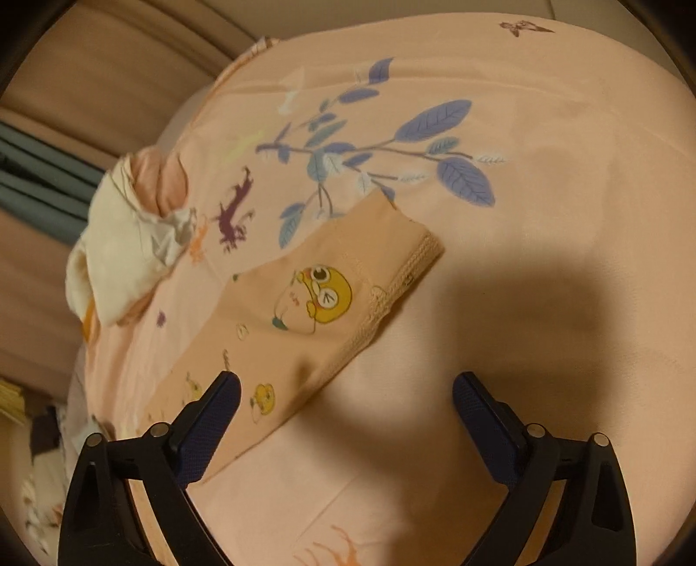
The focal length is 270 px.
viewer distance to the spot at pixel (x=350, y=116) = 23.2 centimeters
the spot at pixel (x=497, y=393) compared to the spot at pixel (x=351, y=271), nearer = The spot at pixel (x=497, y=393)
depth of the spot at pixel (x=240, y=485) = 18.0 centimeters
